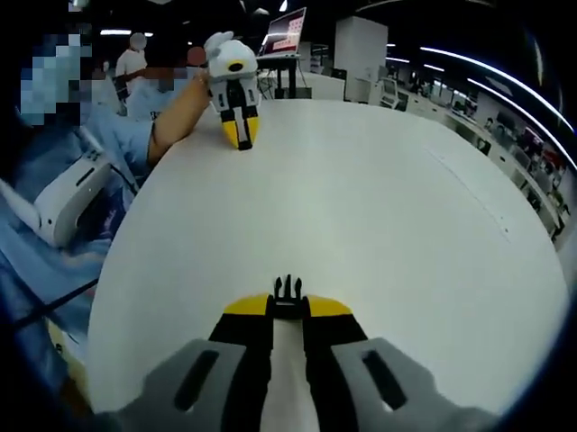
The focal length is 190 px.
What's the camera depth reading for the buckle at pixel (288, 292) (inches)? 5.2 inches
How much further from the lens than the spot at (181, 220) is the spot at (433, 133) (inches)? 12.3 inches
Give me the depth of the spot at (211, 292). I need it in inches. 5.1 inches
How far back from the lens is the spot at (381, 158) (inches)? 11.4 inches
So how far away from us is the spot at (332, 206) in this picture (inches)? 7.9 inches
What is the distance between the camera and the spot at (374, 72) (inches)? 124.4 inches
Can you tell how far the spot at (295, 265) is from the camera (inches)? 6.0 inches
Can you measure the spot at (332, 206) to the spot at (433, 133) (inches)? 24.7 inches
